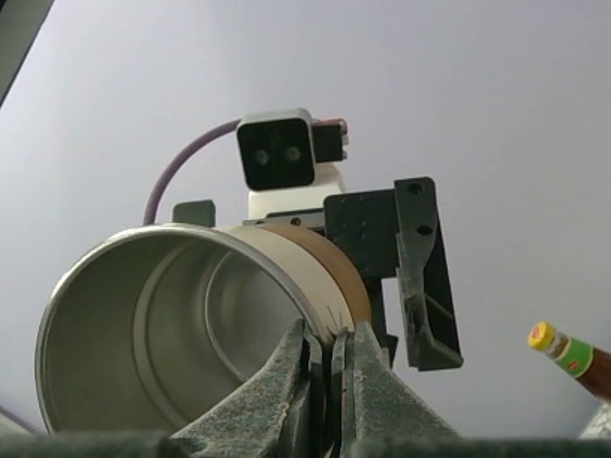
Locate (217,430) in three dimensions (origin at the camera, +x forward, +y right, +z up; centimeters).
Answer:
(7.9, -1.2, -2.7)

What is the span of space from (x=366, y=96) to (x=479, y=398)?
463mm

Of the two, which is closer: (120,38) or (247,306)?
(247,306)

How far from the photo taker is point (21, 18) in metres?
2.541

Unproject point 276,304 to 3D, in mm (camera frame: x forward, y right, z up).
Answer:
(192, -9, -25)

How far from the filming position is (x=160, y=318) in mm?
184

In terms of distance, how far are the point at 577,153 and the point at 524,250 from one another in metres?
0.150

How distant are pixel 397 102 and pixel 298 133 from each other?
1.607 ft

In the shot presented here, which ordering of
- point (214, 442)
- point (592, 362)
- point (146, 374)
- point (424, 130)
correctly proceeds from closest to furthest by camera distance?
point (214, 442)
point (146, 374)
point (592, 362)
point (424, 130)

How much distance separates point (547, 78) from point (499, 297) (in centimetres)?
30.6

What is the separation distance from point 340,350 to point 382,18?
2.360 feet

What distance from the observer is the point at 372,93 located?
79.0 centimetres

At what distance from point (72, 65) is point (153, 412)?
75.0cm

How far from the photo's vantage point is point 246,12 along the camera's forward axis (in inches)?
31.14

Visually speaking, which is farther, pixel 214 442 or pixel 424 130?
pixel 424 130

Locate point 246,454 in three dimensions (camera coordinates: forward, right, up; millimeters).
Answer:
(66, -7, -26)

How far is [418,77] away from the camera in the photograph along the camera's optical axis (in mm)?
781

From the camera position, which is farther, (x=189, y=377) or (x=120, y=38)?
(x=120, y=38)

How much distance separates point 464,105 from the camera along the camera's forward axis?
780mm

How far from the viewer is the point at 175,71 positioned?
2.656ft

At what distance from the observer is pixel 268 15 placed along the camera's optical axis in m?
0.789

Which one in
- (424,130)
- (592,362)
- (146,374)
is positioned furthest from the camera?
(424,130)

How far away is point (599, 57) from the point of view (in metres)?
0.755
